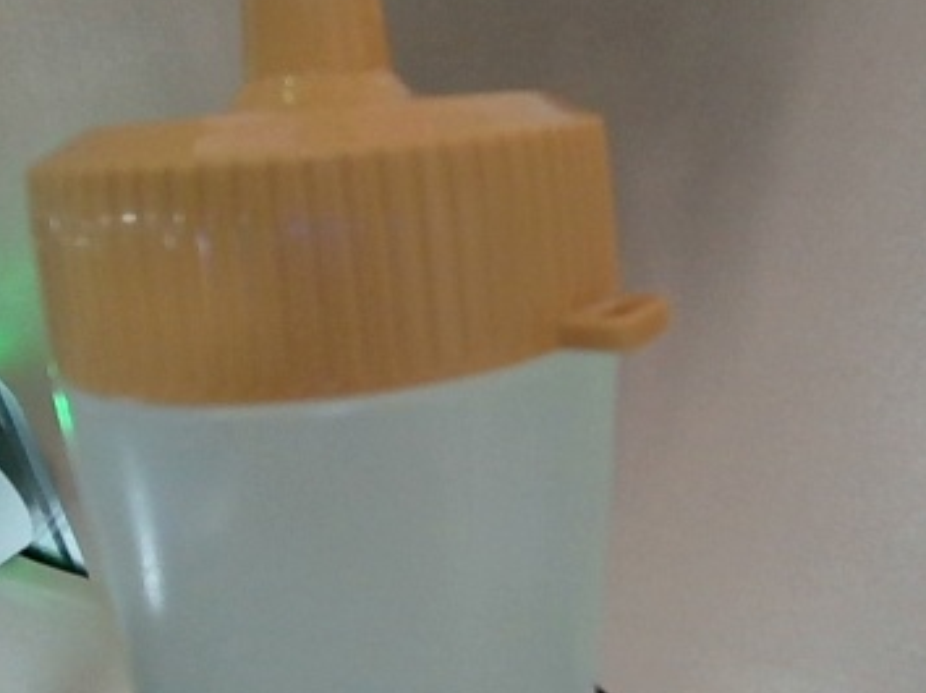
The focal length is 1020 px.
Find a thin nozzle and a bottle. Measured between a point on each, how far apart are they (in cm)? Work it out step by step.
Thin nozzle: pixel (317, 37), depth ≈ 10.3 cm
Bottle: pixel (338, 312), depth ≈ 7.8 cm
Difference in the image plane ≈ 2.8 cm
Depth difference = 10.3 − 7.8 = 2.5 cm
Straight-line distance = √(difference in the image plane² + depth difference²) = √(2.8² + 2.5²) = 3.8 cm
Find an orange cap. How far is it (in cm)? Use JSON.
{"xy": [333, 239], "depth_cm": 7.7}
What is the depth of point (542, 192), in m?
0.09
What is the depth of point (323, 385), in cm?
8.0
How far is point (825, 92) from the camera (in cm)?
26.0
